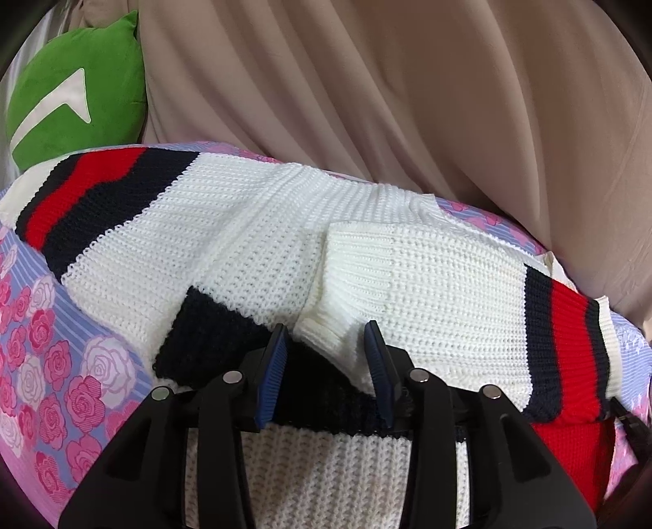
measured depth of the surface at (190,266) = 119mm
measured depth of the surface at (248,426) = 60mm
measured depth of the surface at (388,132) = 233mm
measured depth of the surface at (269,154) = 290mm
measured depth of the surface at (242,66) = 205mm
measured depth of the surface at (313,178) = 189mm
